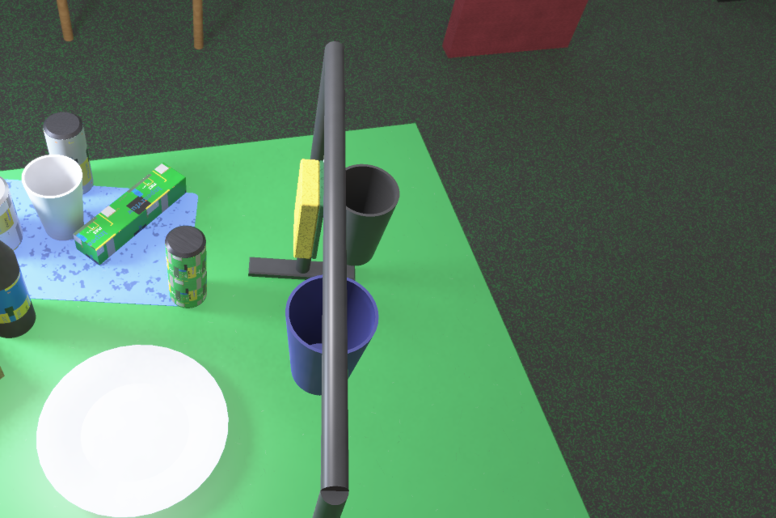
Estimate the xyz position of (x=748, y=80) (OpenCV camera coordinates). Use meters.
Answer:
(1.271, -0.629, 2.903)

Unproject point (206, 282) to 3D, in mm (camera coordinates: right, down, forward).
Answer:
(-257, 34, 1167)

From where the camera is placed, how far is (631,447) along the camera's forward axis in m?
1.992

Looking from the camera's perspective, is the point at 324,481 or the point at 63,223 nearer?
the point at 324,481

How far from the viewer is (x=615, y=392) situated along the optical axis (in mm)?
2073

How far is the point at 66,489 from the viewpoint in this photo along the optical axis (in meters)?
0.992

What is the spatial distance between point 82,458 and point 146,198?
0.396 m

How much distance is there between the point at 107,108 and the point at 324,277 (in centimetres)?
182.7

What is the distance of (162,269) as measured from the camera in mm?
1211

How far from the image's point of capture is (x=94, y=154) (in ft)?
7.320

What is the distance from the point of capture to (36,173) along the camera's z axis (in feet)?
3.795

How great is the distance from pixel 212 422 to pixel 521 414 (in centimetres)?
43.1

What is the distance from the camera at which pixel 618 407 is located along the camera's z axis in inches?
80.70

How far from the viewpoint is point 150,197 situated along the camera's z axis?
1.234 m

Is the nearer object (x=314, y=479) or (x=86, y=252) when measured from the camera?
(x=314, y=479)

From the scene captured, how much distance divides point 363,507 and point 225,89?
168.2 centimetres

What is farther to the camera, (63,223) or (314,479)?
(63,223)
